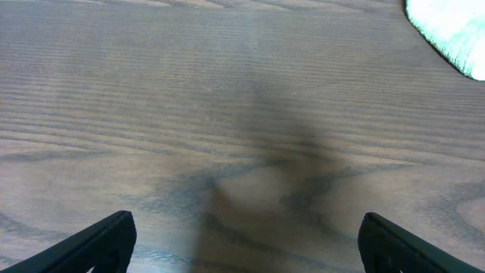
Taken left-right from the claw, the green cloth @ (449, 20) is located 9 in to the right.
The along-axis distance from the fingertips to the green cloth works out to 9 in.
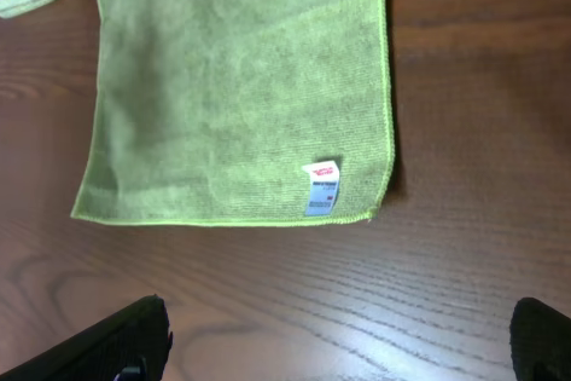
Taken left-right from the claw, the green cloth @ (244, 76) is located 3 in to the left.
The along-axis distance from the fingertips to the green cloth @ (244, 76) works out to 9 in.
